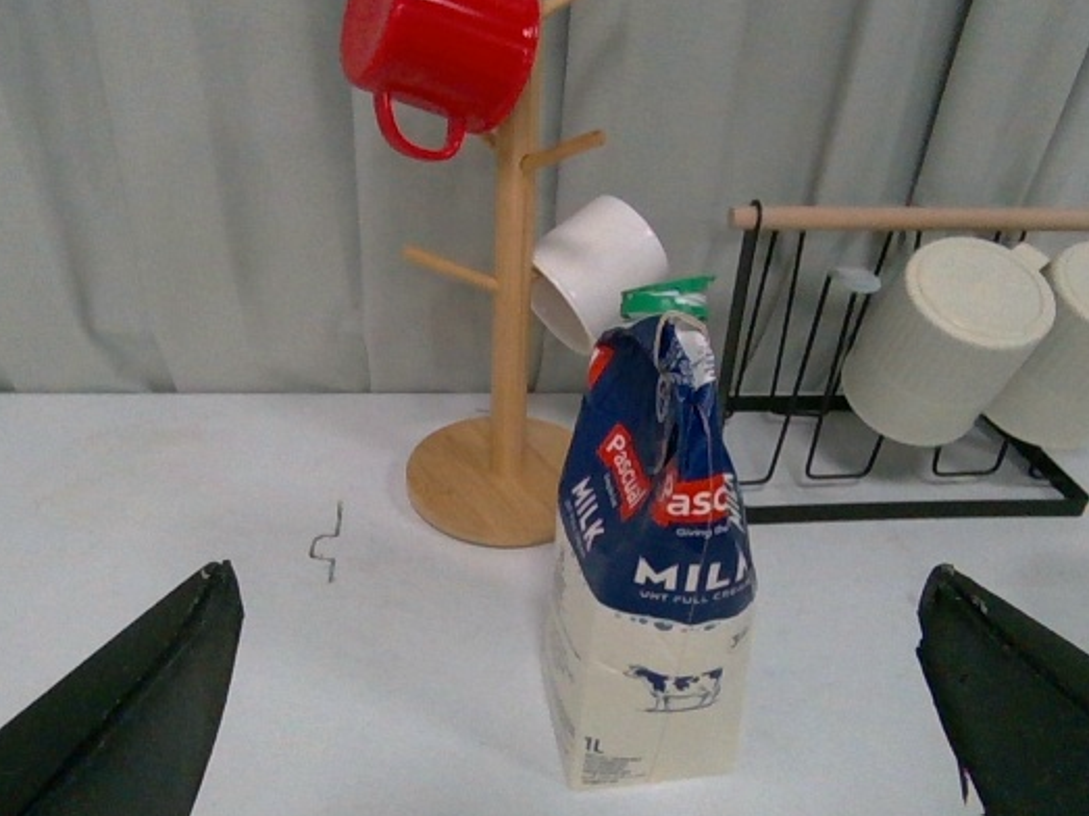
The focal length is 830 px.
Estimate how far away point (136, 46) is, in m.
0.457
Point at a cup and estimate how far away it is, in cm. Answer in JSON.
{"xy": [440, 30], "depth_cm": 35.2}
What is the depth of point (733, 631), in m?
0.303
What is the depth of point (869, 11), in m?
0.472
